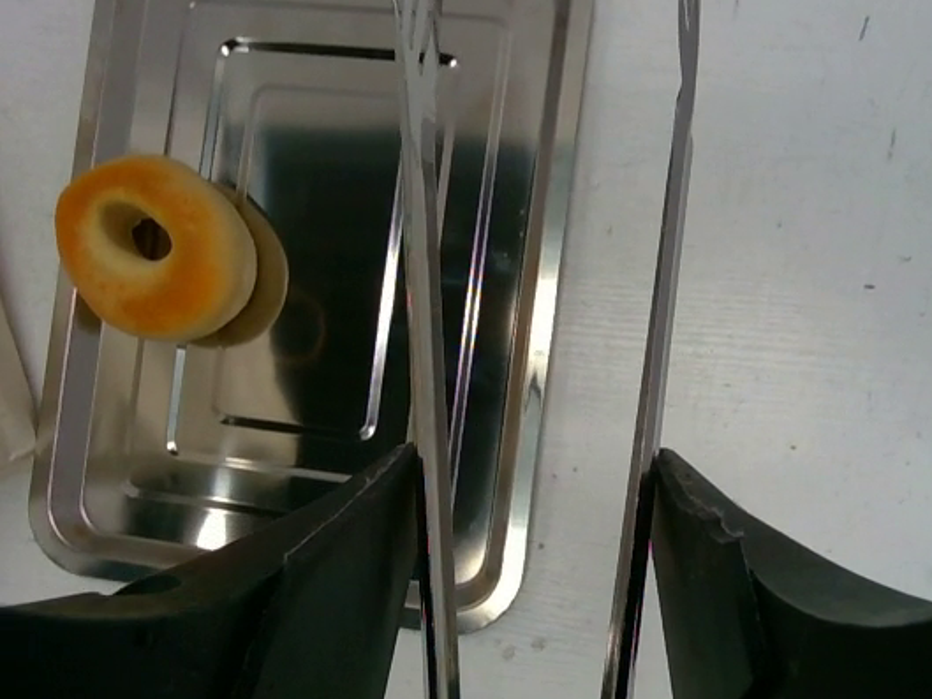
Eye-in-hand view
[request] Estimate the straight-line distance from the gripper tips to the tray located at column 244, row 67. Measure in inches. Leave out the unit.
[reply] 12.7
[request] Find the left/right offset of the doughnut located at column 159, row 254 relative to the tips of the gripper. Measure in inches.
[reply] left: 7.6
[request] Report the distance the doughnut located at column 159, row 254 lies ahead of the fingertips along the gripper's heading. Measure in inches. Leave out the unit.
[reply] 7.1
